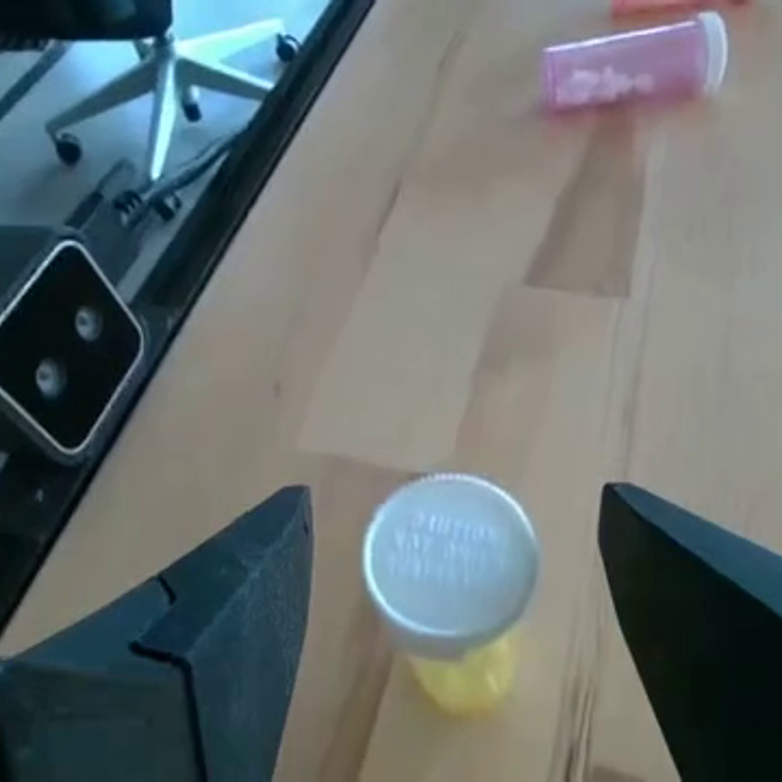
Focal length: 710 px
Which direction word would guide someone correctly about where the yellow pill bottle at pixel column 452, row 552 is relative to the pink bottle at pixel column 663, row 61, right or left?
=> left
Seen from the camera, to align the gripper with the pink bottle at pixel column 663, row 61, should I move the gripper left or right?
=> right
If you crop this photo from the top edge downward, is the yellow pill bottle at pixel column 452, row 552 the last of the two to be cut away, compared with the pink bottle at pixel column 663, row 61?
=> yes
